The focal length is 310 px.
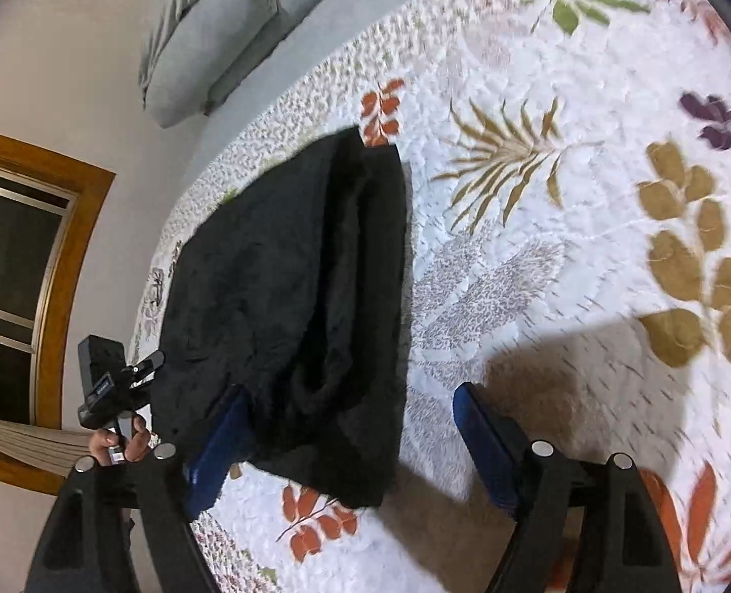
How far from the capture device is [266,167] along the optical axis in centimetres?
34.6

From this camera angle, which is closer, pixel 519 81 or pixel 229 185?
pixel 519 81

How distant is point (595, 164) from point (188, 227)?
2.167 feet

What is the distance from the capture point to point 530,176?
0.103 metres

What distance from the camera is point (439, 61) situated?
0.544 ft

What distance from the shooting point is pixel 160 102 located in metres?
0.753

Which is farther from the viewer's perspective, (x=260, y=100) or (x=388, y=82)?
(x=260, y=100)

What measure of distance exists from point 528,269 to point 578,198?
0.033 m

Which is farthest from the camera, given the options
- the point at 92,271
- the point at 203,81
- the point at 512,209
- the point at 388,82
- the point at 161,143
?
the point at 161,143

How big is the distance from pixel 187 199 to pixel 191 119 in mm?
1269

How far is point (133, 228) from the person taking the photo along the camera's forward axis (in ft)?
3.950

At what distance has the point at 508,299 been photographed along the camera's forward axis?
99mm

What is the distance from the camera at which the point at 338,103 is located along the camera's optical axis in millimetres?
262

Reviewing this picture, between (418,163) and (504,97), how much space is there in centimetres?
6.0

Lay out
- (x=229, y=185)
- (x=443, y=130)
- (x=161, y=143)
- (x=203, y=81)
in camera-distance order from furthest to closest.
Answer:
(x=161, y=143), (x=203, y=81), (x=229, y=185), (x=443, y=130)

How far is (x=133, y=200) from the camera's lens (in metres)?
1.200

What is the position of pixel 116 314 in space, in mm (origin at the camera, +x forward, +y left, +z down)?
(1120, 1174, 77)

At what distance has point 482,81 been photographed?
133 millimetres

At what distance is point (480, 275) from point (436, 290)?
21mm

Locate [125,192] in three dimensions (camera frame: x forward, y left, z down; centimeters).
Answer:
(116.1, 120.6, -53.7)

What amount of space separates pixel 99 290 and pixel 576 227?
163.6cm

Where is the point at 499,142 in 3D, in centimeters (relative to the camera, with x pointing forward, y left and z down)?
(11.7, -6.0, -6.9)

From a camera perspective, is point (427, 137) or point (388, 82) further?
point (388, 82)
